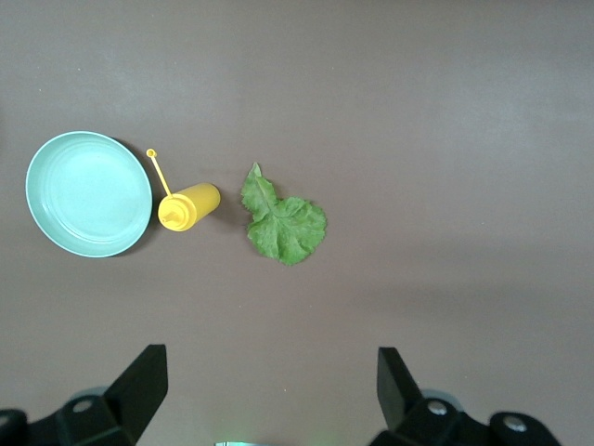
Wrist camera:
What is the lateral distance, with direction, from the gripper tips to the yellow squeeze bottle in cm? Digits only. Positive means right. -12.2
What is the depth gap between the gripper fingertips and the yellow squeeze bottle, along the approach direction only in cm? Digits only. 28.0
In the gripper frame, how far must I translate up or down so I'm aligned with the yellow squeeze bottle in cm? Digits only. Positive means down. -4.9
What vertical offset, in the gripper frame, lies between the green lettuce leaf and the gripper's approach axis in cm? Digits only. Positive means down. -1.4
